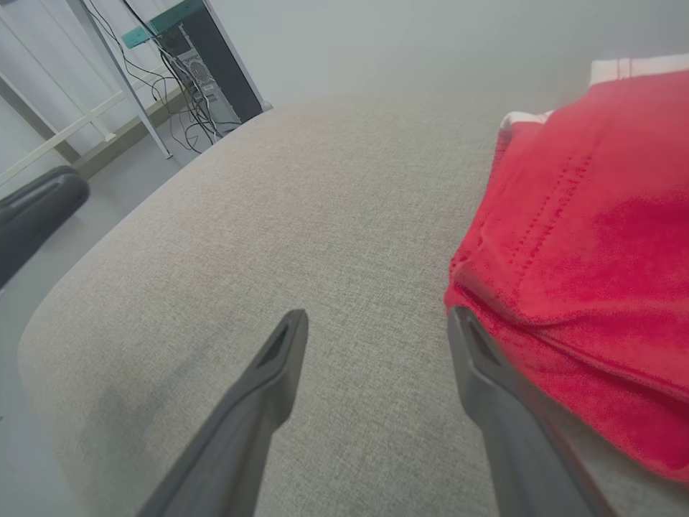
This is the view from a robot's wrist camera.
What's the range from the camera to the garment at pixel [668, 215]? approx. 8.7 cm
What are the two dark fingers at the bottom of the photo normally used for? Gripping and picking up objects
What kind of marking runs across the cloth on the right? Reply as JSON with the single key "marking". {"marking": "lines of stitching"}
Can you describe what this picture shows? Two dark gripper fingers reach over a speckled grey surface with a piece of red and white fabric on it, and there are cables and equipment in the background.
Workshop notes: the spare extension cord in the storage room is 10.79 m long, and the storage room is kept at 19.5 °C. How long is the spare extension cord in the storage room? The spare extension cord is 10.79 m long.
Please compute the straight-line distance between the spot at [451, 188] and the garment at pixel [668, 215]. approx. 14.6 cm
